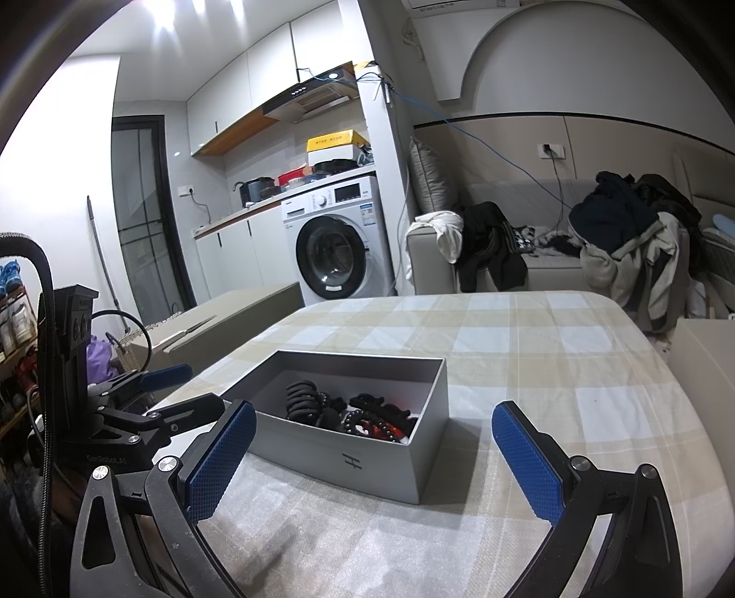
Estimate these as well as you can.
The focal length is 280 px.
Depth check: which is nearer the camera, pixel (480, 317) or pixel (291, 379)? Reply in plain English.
Looks like pixel (291, 379).
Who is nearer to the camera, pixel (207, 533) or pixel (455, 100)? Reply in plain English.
pixel (207, 533)
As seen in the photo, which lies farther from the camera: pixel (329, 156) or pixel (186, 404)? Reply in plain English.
Pixel (329, 156) is further.
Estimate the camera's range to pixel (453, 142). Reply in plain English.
That's 152.8 centimeters.
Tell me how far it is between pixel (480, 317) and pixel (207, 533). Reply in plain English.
It's about 45.8 centimeters.
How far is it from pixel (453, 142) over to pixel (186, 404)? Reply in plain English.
roughly 193.5 centimeters
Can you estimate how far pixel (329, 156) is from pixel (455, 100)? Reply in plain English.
Estimated: 93.3 centimeters.
